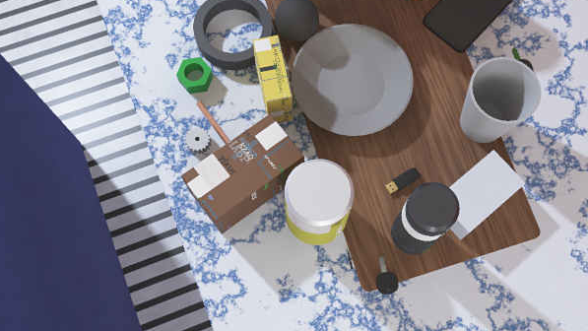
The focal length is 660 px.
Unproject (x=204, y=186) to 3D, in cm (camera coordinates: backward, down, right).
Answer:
(-73.7, 2.4, -9.9)

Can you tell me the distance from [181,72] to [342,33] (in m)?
0.210

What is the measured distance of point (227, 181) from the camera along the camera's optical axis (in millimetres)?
739

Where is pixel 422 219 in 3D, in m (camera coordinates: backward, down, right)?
(-0.661, 0.054, 0.129)

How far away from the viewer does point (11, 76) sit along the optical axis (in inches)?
51.67

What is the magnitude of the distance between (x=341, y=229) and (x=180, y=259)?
982 millimetres

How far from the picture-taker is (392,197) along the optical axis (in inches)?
31.77

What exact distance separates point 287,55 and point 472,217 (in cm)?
31.6

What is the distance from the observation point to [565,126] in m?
0.837

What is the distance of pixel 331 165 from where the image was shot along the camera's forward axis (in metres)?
0.704

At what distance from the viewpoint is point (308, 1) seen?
835 millimetres

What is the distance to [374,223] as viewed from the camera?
0.797 meters

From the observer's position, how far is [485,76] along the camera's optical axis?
785 millimetres
